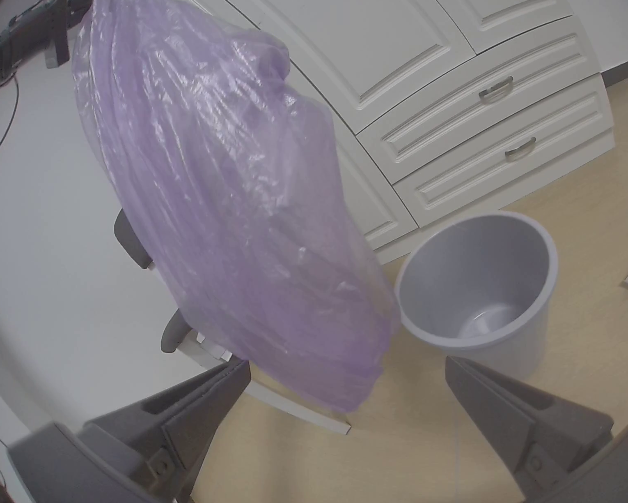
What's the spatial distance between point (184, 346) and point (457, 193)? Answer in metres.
0.753 metres

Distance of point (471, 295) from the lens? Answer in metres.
0.354 metres

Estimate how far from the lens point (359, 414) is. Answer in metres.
0.422 metres

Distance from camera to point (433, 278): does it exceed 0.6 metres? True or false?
false

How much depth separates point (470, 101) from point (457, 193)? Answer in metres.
0.164 metres

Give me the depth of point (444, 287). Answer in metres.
0.351 metres

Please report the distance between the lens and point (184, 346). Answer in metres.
0.278 metres

